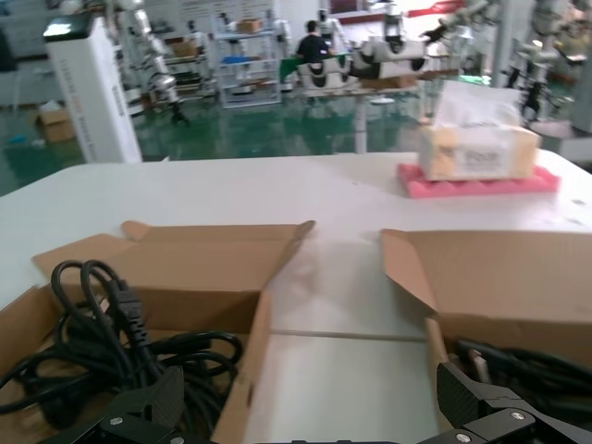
How far off is pixel [517, 27] from pixel [549, 343]? Answer in a sentence. The 3D distance between pixel [549, 343] and pixel [517, 27] comes to 302.8 centimetres.
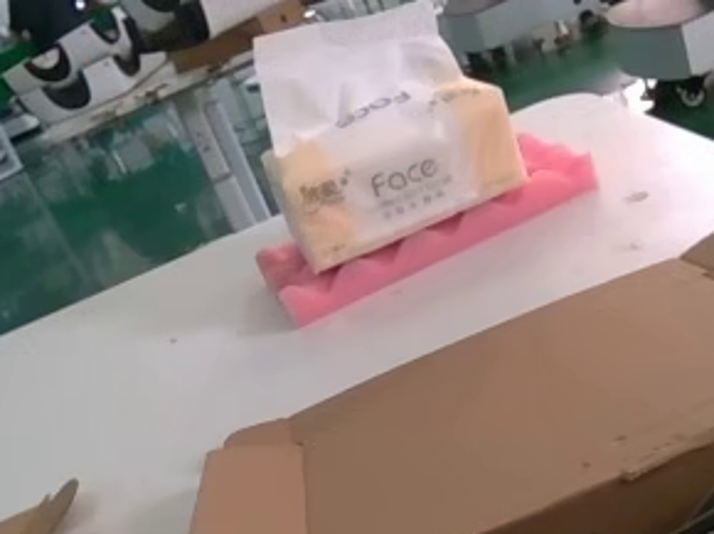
How far off is pixel [326, 102] from pixel [176, 227]? Answer in a sentence. The 3D distance between pixel [176, 227] and pixel [326, 102] comes to 318.2 centimetres.
